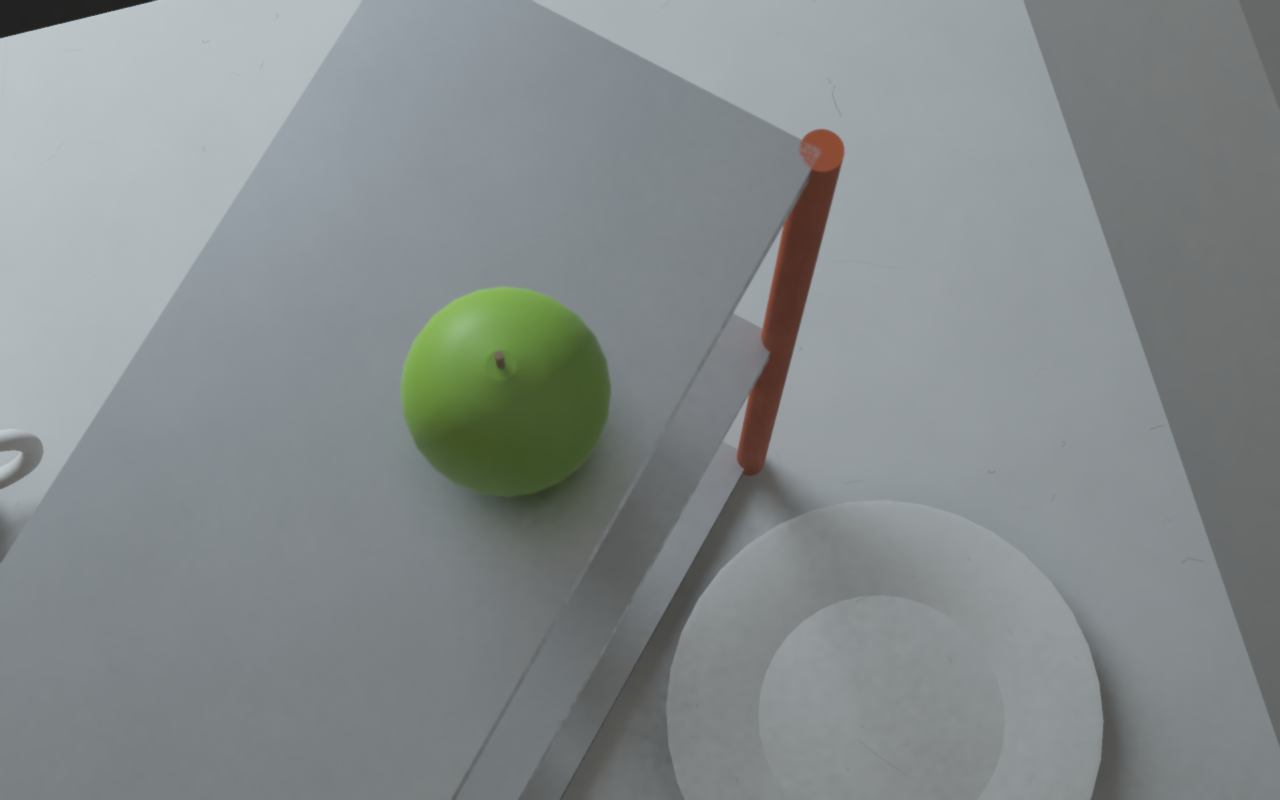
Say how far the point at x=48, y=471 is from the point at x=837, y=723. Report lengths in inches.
roughly 15.9 inches
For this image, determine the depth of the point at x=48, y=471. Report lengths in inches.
roughly 43.1 inches
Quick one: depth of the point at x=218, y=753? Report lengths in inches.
roughly 25.4 inches
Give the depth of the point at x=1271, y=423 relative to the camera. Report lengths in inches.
roughly 37.8 inches
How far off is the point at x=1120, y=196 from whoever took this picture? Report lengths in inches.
roughly 42.8 inches
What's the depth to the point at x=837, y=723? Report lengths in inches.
roughly 41.7 inches
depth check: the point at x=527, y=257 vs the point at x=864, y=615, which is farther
the point at x=864, y=615
